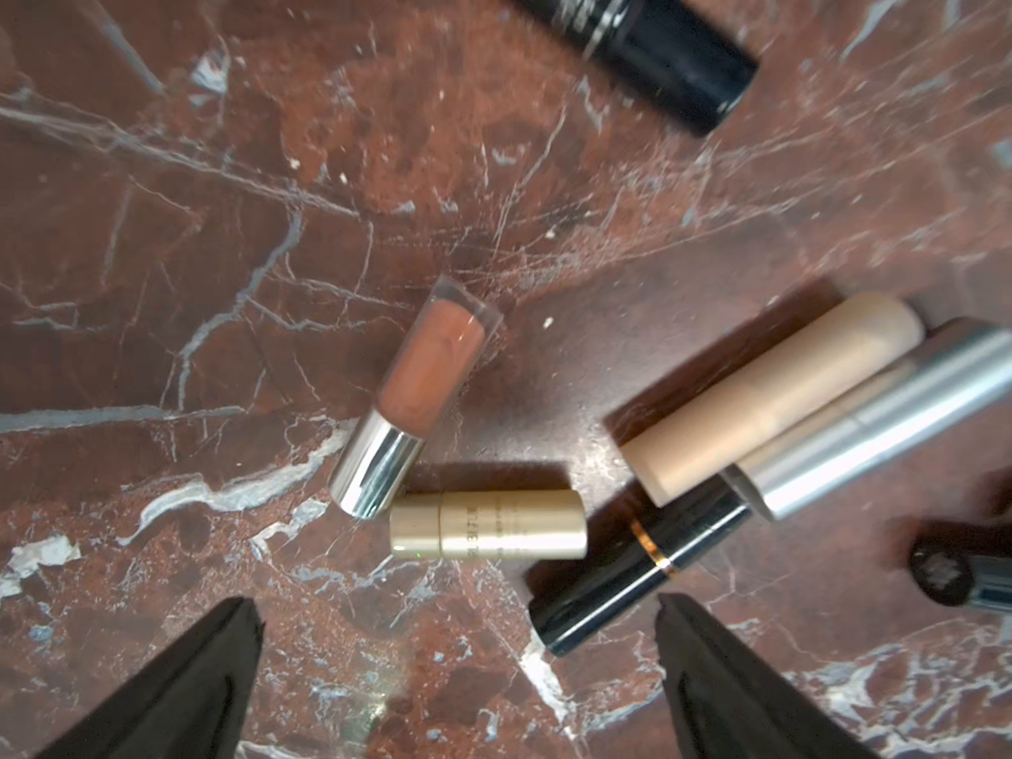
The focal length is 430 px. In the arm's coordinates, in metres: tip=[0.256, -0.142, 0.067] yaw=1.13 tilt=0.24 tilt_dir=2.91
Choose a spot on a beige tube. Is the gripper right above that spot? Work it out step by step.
Beige tube: pixel (833, 354)
Spot straight below the gripper: (461, 509)
Gap right in the image ≈ 0.106 m
Gap up in the image ≈ 0.049 m
Image right, in the arm's axes = (cos(yaw), sin(yaw)) = (cos(1.13), sin(1.13)) = (0.427, 0.904)
Image up, in the arm's axes = (-sin(yaw), cos(yaw)) = (-0.904, 0.427)
Move = gap right × image right + gap up × image up = 0.106 × (0.427, 0.904) + 0.049 × (-0.904, 0.427) = (0.001, 0.117) m
Goal = tip + move = (0.256, -0.142) + (0.001, 0.117) = (0.257, -0.025) m
Distance to move = √(0.001² + 0.117²) = 0.117 m
Lined up (within 0.02 m)? 0.117 ≥ 0.02, so no
